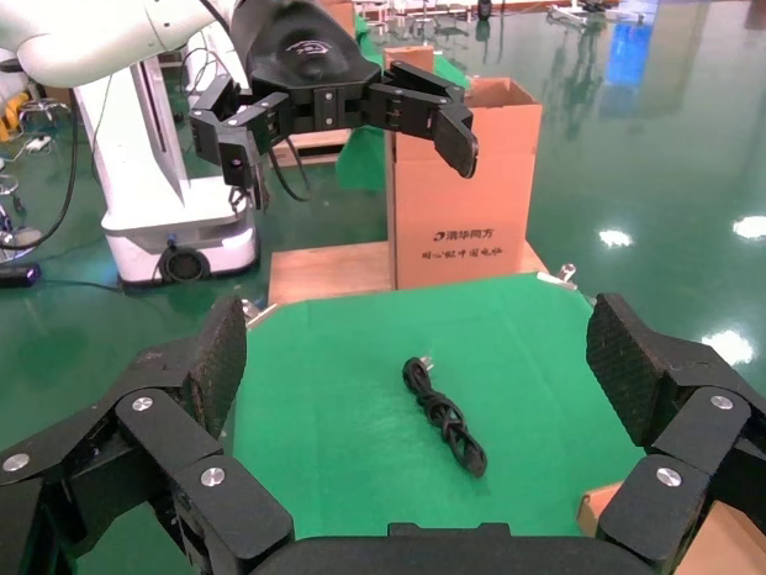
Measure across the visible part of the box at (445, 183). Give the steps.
Actual size ≈ 41.0 cm
Edges: (391, 185), (531, 180)
Size in pixels = √((531 − 391)² + (185 − 180)²) = 140 px
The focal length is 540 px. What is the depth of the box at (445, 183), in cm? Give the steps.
Depth = focal length × actual size ÷ size in pixels = 540 × 41.0 ÷ 140 = 158.1 cm
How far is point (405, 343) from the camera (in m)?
0.869
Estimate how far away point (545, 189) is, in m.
2.813
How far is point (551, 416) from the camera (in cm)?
73.0
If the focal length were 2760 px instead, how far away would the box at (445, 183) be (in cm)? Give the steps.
Depth = focal length × actual size ÷ size in pixels = 2760 × 41.0 ÷ 140 = 808.3 cm
